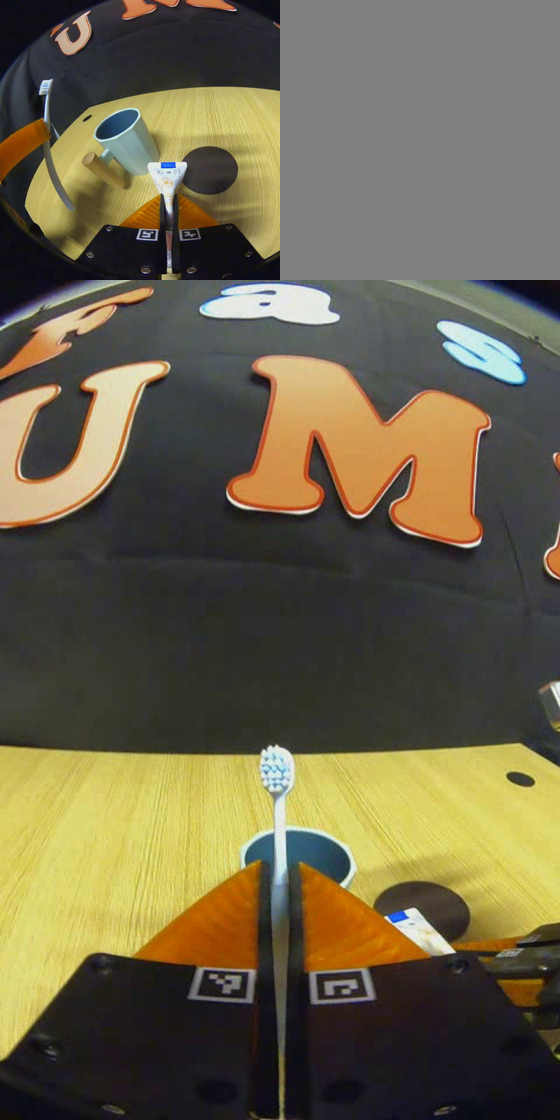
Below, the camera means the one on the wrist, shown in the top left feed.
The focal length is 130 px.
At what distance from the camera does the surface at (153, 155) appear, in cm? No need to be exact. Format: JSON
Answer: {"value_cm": 20}
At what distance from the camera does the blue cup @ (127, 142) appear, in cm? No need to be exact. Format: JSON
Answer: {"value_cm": 16}
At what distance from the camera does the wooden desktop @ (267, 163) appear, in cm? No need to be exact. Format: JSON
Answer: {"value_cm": 12}
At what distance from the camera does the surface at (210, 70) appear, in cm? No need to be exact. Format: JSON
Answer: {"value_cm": 26}
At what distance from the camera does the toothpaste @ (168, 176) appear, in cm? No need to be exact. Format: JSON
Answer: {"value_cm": 14}
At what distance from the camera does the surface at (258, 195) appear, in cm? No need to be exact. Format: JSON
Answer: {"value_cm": 10}
